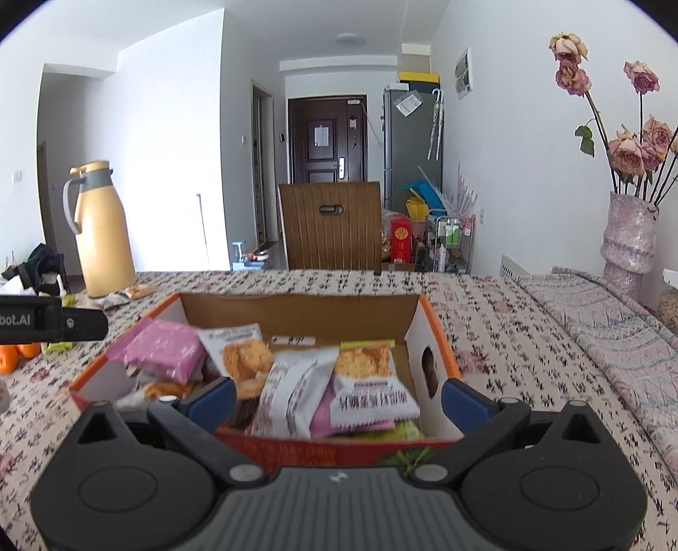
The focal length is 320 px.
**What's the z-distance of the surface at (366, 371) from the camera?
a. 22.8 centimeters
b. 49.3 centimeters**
a

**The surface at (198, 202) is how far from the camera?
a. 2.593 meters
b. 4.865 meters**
a

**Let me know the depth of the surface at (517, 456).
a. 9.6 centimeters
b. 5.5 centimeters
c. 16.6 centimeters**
b

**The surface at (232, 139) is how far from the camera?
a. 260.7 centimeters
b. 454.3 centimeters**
a

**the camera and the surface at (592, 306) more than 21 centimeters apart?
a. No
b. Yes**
b

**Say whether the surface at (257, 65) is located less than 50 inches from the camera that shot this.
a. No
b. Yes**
a

